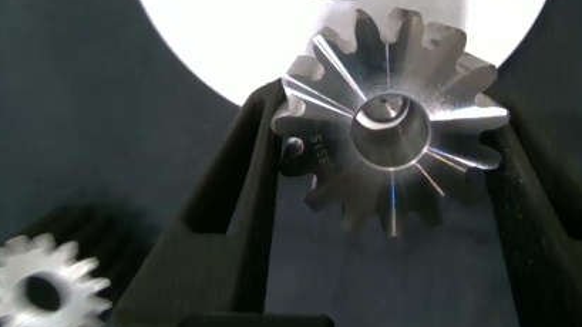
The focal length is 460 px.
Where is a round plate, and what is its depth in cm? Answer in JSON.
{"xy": [236, 19], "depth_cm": 14.8}
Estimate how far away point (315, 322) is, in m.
0.062
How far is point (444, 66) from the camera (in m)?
0.095
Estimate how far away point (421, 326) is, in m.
0.178
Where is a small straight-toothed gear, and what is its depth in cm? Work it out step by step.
Location: (345, 127)
Opposite edges: (363, 222), (419, 15)
Size in the image = √((419 − 363)² + (222 − 15)²) = 214 px
True size ≈ 4.6 cm
Distance from the camera = focal length × true size / size in the image = 460 × 4.6 / 214 = 9.9 cm
